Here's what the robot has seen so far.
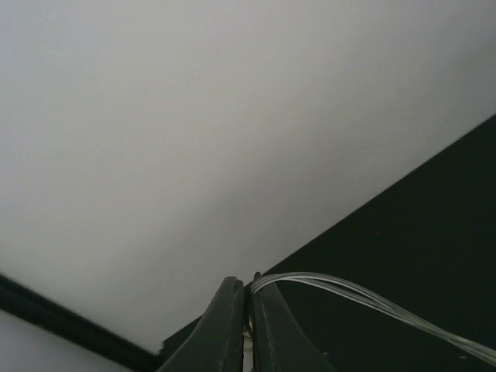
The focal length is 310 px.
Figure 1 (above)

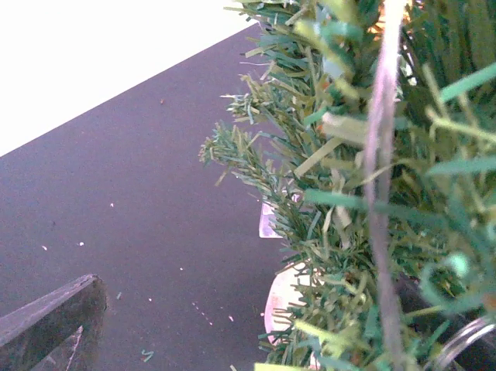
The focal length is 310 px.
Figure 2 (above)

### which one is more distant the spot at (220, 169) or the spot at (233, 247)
spot at (220, 169)

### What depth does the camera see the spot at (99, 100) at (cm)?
50.0

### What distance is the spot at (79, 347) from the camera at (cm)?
8.1

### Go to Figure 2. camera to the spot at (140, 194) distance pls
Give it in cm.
39.2

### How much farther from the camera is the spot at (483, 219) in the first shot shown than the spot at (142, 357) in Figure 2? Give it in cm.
15.5

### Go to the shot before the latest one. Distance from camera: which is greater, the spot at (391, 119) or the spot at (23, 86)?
spot at (391, 119)

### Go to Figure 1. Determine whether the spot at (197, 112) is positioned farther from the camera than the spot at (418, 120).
No

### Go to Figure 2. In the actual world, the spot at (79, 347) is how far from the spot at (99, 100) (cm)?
50.2

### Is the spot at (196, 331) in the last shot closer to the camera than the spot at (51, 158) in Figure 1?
Yes

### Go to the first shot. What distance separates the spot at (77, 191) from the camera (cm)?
40.2

